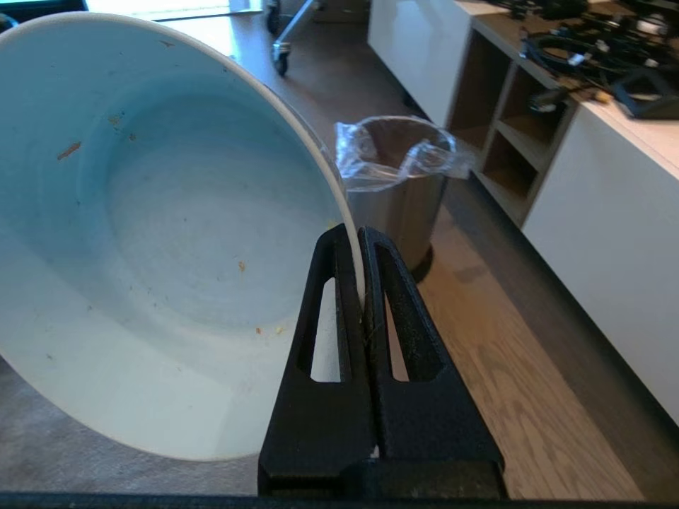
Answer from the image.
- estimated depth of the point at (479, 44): 1.059 metres
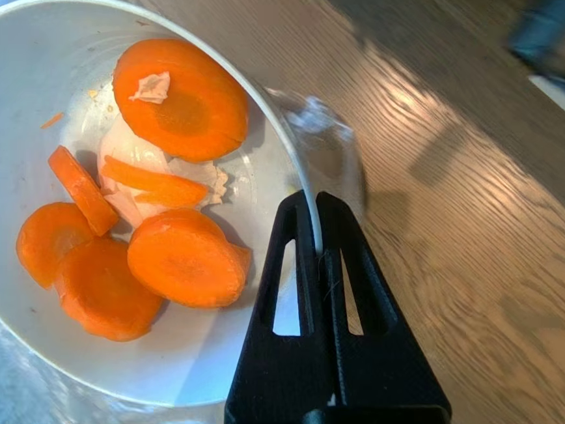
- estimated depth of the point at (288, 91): 0.548 metres
